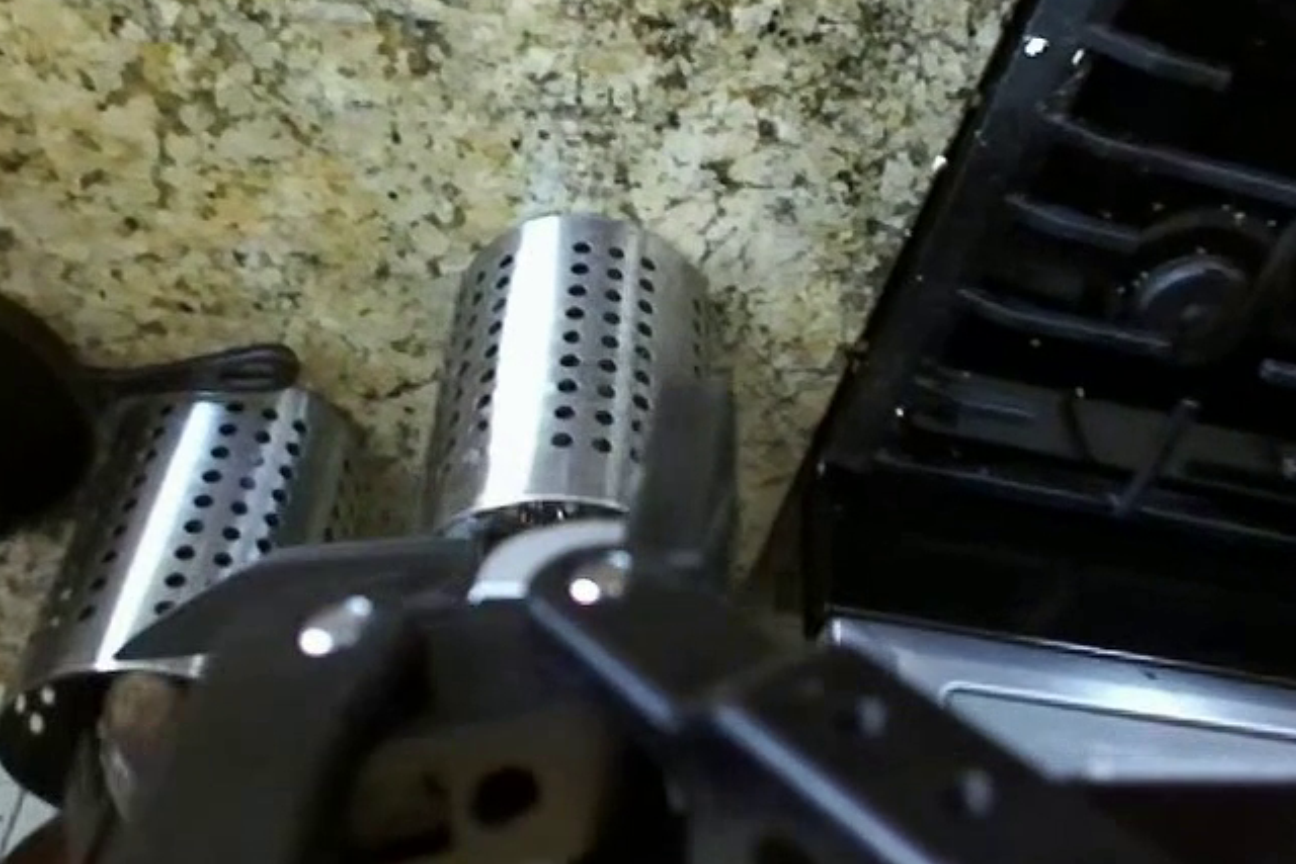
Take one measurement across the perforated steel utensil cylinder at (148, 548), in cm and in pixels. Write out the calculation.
Actual size ~ 17.5 cm
Endpoints: (13, 682), (308, 391)
Apparent size = sqrt((308 - 13)**2 + (682 - 391)**2) = 414 px
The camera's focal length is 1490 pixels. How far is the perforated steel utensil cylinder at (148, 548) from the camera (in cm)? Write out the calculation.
Depth = focal length * actual size / apparent size = 1490 * 17.5 / 414 = 63.0 cm
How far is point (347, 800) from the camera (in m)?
0.093
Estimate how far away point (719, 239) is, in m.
0.696
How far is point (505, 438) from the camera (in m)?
0.572
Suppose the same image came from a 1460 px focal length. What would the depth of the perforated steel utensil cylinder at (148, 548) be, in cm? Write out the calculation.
Depth = focal length * actual size / apparent size = 1460 * 17.5 / 414 = 61.7 cm
